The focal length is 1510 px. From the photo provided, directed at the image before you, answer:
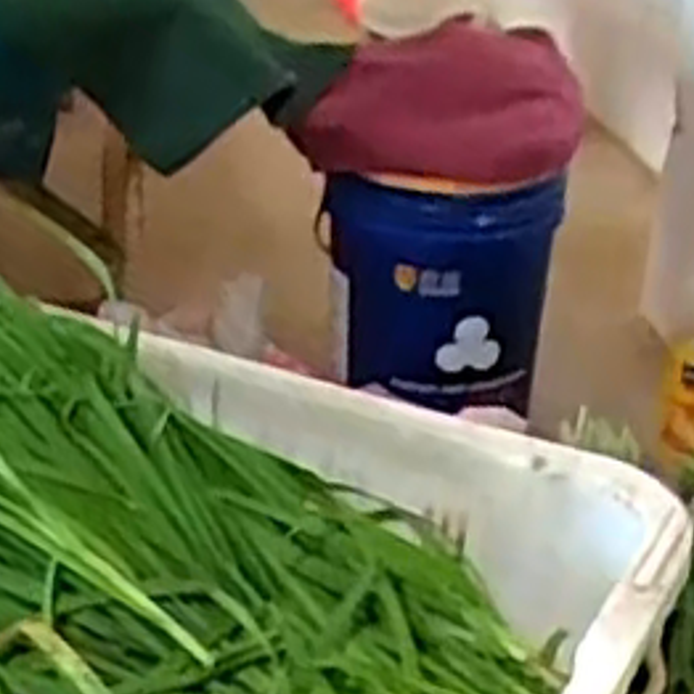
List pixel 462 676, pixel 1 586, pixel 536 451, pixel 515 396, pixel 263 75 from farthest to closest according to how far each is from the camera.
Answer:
pixel 515 396 > pixel 263 75 > pixel 536 451 > pixel 462 676 > pixel 1 586

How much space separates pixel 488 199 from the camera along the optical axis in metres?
1.823

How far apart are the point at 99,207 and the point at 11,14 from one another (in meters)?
0.441

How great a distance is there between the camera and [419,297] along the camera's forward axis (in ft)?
5.941

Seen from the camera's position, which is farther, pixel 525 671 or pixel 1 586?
pixel 525 671

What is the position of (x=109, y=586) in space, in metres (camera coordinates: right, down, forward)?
(-0.115, 0.117, 0.728)

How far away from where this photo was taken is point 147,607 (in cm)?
72.5

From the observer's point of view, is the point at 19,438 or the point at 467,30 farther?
the point at 467,30

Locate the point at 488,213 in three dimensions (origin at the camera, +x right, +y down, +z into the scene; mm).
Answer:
(169, -160, 1821)

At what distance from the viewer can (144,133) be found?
1568 millimetres

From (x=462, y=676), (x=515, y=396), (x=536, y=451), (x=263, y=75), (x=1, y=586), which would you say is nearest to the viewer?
(x=1, y=586)

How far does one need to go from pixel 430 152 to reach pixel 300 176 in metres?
0.158

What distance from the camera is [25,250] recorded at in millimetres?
1729

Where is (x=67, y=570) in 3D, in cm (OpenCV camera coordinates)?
(-13.6, 10.9, 72.6)

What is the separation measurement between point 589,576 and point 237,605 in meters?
0.256

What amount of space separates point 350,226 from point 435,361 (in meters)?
0.195

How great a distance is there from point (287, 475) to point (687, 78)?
1407mm

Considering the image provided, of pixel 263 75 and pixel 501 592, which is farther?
pixel 263 75

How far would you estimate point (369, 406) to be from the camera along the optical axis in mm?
918

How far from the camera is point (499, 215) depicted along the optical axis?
1.824 m

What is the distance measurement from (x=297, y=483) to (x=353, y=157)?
0.896 meters

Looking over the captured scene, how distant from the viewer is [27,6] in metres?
1.484

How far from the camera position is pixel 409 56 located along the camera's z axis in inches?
63.92
